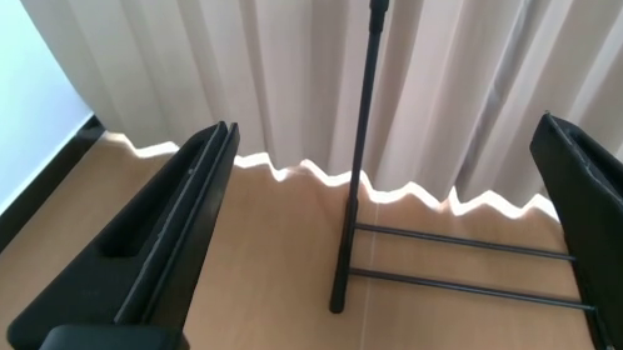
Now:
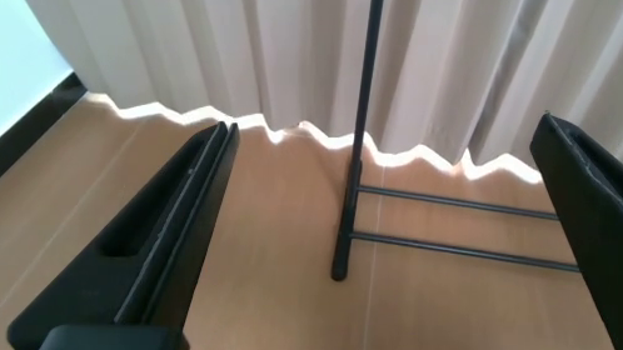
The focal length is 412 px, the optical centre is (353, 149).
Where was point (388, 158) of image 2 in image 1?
[382, 195]
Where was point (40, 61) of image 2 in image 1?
[65, 108]
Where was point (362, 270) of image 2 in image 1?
[357, 304]
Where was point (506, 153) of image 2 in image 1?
[489, 189]
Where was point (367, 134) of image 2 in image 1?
[363, 172]
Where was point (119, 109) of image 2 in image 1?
[136, 148]
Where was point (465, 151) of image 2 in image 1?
[453, 188]
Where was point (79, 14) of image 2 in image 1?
[103, 71]
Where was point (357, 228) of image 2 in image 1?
[353, 263]
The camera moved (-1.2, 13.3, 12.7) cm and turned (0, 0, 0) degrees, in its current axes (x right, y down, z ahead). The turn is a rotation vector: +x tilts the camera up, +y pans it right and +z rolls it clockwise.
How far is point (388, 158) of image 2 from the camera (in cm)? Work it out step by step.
In image 1: (382, 195)
Lens distortion: small
Without the rotation = (382, 195) rotated by (0, 0, 0) degrees = (382, 195)
Parallax in y = 195 − 158 = 37 px
Pixels from centre = 195 − 149 = 46 px
Depth = (focal length × move down − pixels from centre × move ahead) ÷ parallax = (412 × 13.3 − 46 × 12.7) ÷ 37 = (5479.6 − 584.2) ÷ 37 = 4895.4 ÷ 37 = 132.3 cm
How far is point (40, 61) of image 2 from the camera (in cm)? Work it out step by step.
In image 1: (65, 108)
Lens distortion: small
Without the rotation = (65, 108) rotated by (0, 0, 0) degrees = (65, 108)
Parallax in y = 108 − 61 = 47 px
Pixels from centre = 108 − 149 = -41 px
Depth = (focal length × move down − pixels from centre × move ahead) ÷ parallax = (412 × 13.3 − (-41) × 12.7) ÷ 47 = (5479.6 − (-520.7)) ÷ 47 = 6000.3 ÷ 47 = 127.7 cm
